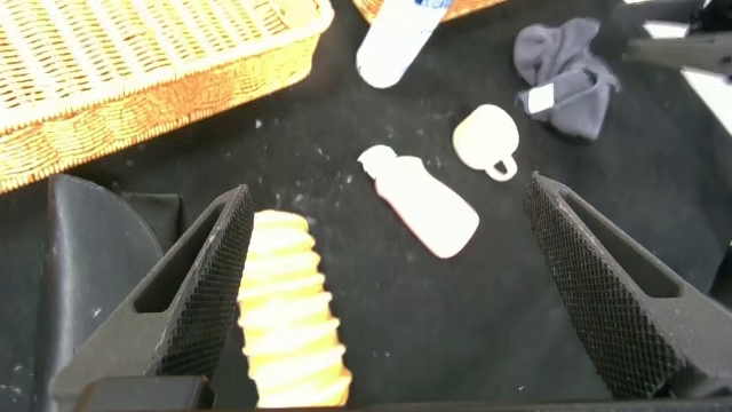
Estimate the actual length of the pink bottle. Give it in inches.
That's around 4.6 inches.
nearer the camera? the ridged bread loaf or the pink bottle
It looks like the ridged bread loaf is nearer.
